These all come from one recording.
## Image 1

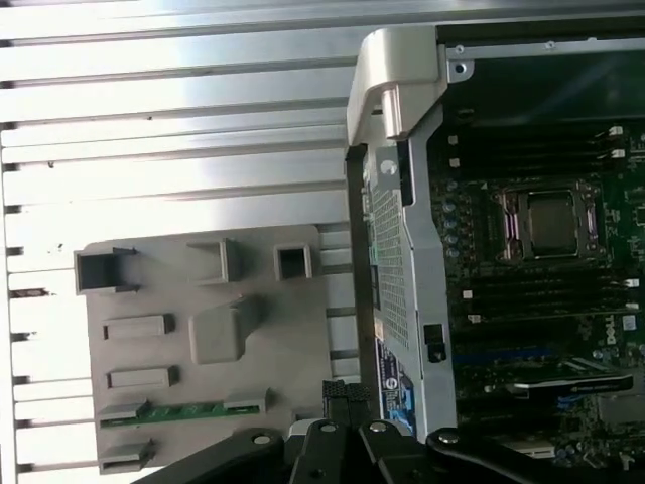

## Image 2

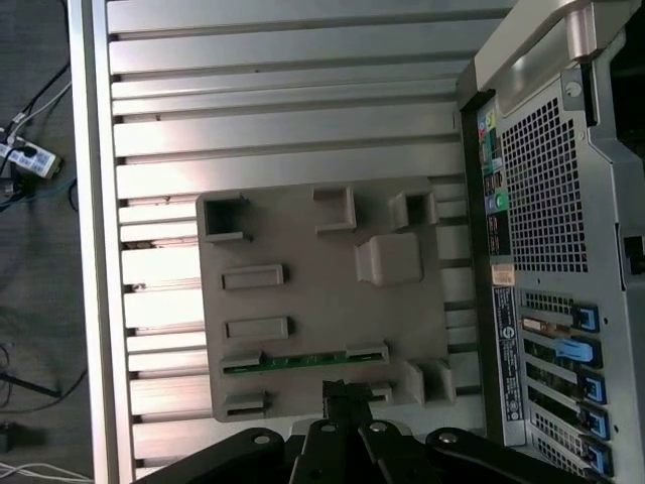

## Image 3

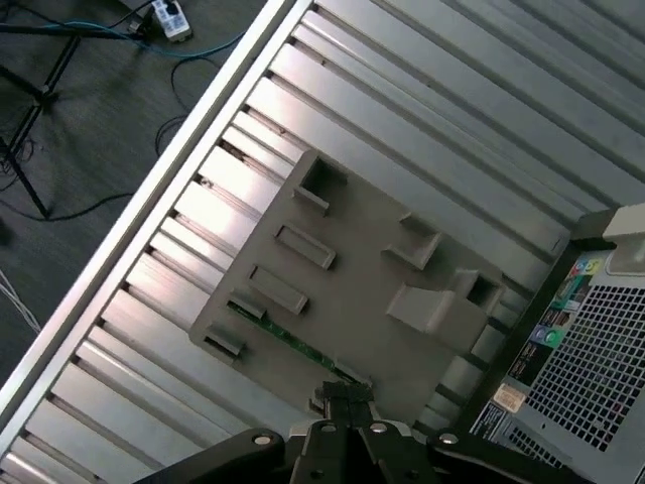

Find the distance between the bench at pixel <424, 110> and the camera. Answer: Approx. 379 mm.
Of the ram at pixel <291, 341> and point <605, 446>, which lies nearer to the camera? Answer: Point <605, 446>.
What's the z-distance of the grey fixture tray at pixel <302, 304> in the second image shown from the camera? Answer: Approx. 361 mm.
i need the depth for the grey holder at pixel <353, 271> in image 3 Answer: Approx. 363 mm.
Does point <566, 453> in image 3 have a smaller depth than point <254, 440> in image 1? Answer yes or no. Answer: No.
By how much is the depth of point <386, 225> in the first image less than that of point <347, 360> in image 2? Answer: 65 mm.
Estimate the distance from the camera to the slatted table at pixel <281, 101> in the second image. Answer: Approx. 375 mm.
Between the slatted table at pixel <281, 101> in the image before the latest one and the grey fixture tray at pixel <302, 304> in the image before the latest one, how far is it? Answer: Approx. 190 mm.
